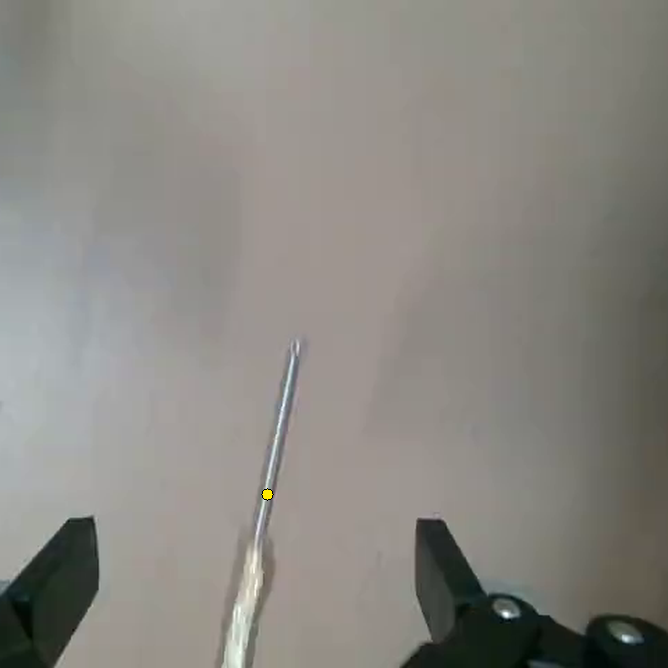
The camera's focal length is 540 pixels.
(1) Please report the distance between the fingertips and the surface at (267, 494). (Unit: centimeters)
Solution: ~11.9 cm
